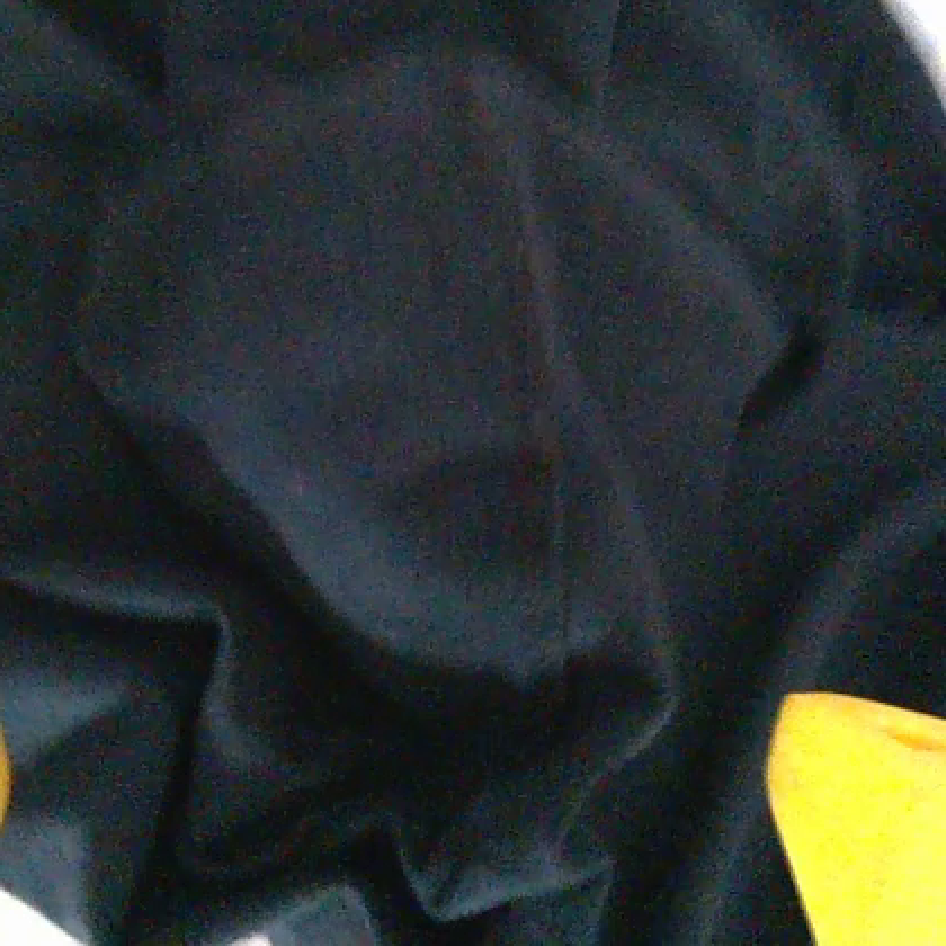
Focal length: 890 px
the t-shirt at x=415, y=361 sideways distance from gripper	6 millimeters right
the t-shirt at x=415, y=361 forward offset from fingertips along the gripper's pointing direction	80 millimeters
wrist-cam vertical offset from the tool axis to the t-shirt at x=415, y=361	10 millimeters up
